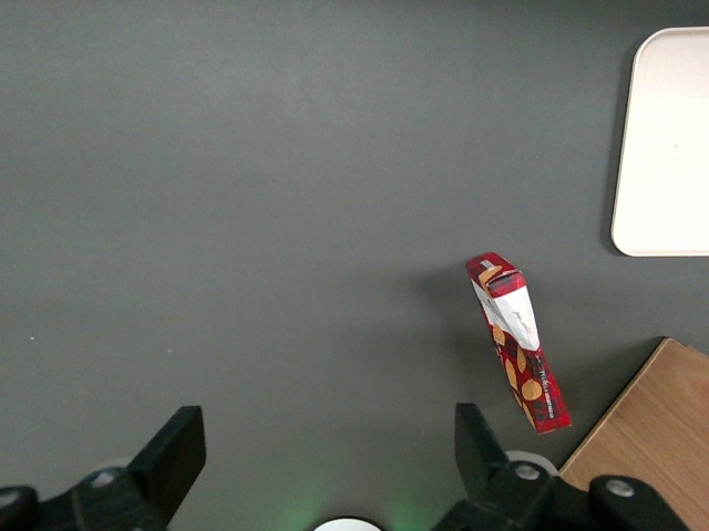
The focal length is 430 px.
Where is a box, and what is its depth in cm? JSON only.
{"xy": [520, 344], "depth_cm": 49.9}
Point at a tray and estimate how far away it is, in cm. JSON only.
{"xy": [667, 145], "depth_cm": 52.0}
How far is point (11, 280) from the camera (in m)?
0.598
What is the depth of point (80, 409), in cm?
64.7
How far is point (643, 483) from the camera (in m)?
0.097
